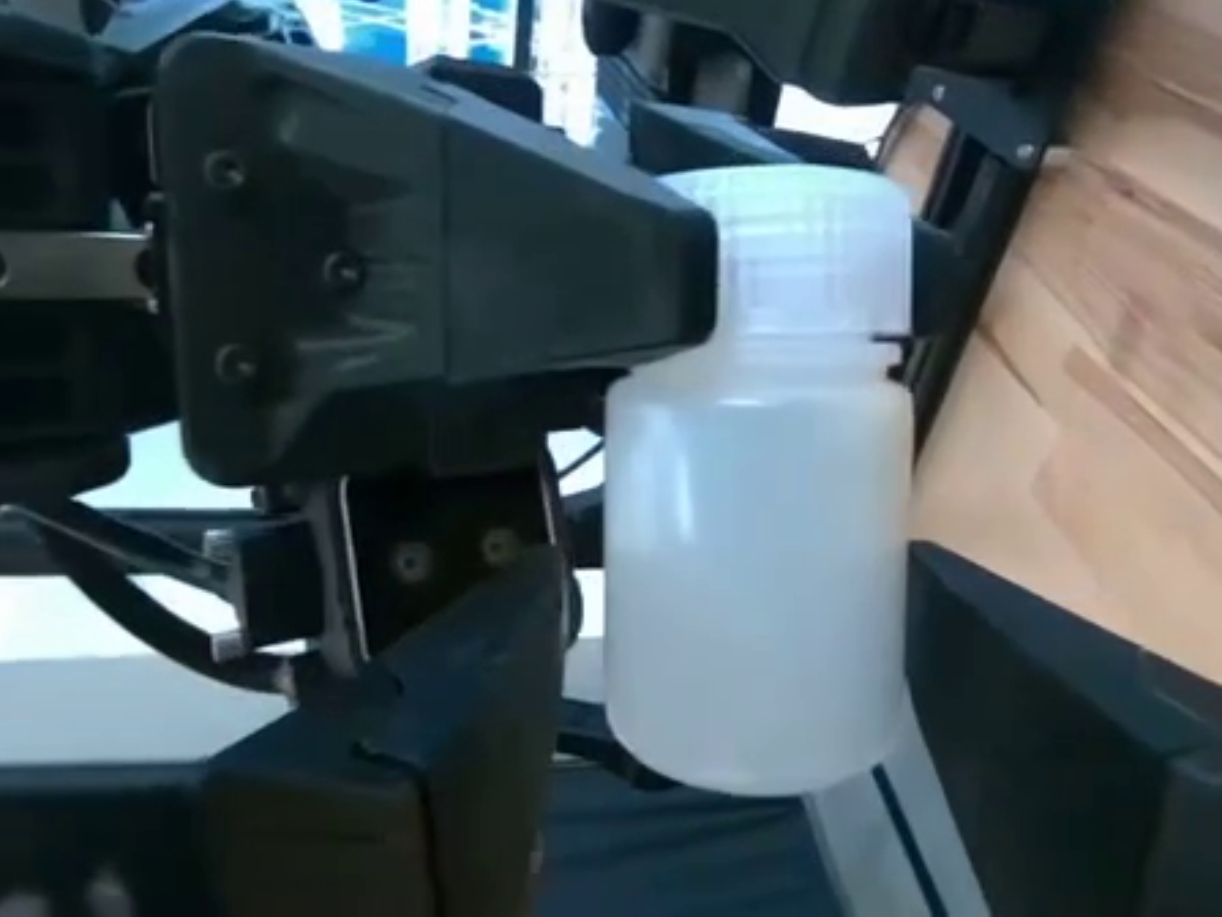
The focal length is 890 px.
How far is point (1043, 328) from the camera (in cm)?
49.9
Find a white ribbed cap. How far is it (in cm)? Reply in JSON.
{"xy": [811, 219], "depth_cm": 10.0}
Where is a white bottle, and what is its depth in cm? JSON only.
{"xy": [756, 424], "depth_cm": 10.1}
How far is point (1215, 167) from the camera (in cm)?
38.9
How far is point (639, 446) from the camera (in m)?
0.11
